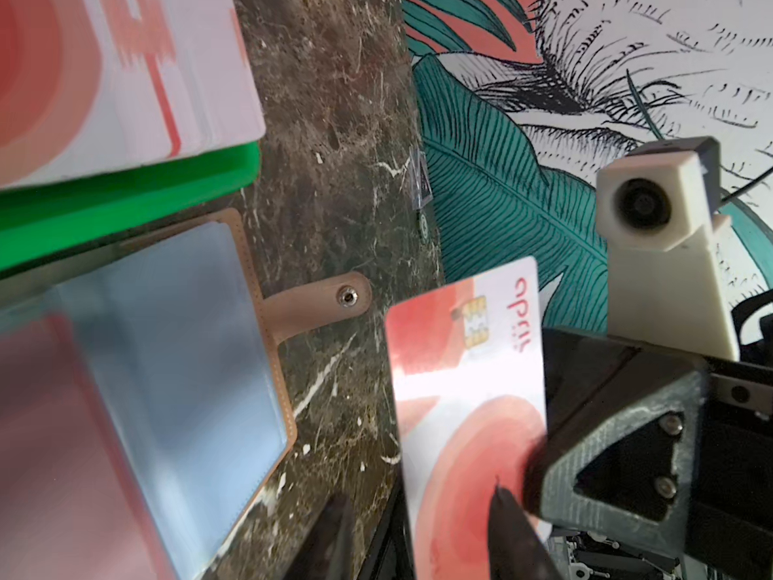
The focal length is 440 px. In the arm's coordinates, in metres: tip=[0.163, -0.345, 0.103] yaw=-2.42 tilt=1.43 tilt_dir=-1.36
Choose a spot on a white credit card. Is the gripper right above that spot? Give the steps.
White credit card: pixel (463, 426)
Spot straight below the gripper: (416, 512)
Error right in the picture ≈ 0.001 m
Error up in the picture ≈ 0.016 m
Picture right, in the arm's axes = (cos(yaw), sin(yaw)) = (cos(-2.42), sin(-2.42)) = (-0.751, -0.661)
Picture up, in the arm's axes = (-sin(yaw), cos(yaw)) = (0.661, -0.751)
Move = error right × picture right + error up × picture up = 0.001 × (-0.751, -0.661) + 0.016 × (0.661, -0.751) = (0.010, -0.013) m
Goal = tip + move = (0.163, -0.345) + (0.010, -0.013) = (0.173, -0.358) m
Distance to move = √(0.010² + (-0.013)²) = 0.016 m
Lined up (within 0.02 m)? 0.016 < 0.02, so yes
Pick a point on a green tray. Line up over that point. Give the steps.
Green tray: pixel (73, 207)
Spot straight below the gripper: (416, 512)
Error right in the picture ≈ -0.059 m
Error up in the picture ≈ 0.045 m
Picture right, in the arm's axes = (cos(yaw), sin(yaw)) = (cos(-2.42), sin(-2.42)) = (-0.751, -0.661)
Picture up, in the arm's axes = (-sin(yaw), cos(yaw)) = (0.661, -0.751)
Move = error right × picture right + error up × picture up = -0.059 × (-0.751, -0.661) + 0.045 × (0.661, -0.751) = (0.074, 0.005) m
Goal = tip + move = (0.163, -0.345) + (0.074, 0.005) = (0.237, -0.340) m
Distance to move = √(0.074² + 0.005²) = 0.074 m
Lined up to begin with (within 0.02 m)? 0.074 ≥ 0.02, so no
